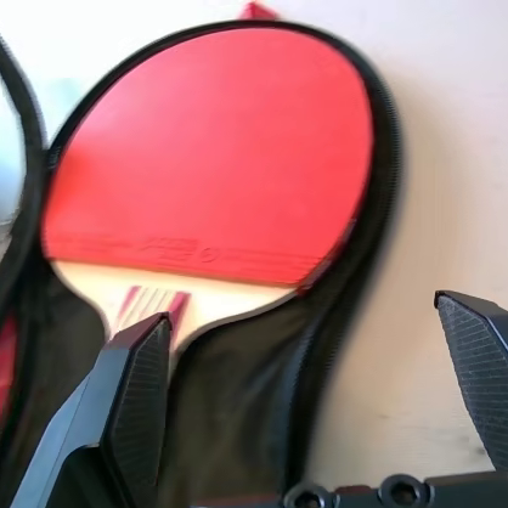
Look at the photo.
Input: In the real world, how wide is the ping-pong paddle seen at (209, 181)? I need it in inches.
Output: The width of the ping-pong paddle seen at (209, 181) is 6.0 in.
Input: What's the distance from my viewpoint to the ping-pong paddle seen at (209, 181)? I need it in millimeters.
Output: The ping-pong paddle seen at (209, 181) lies at roughly 200 mm from the camera.
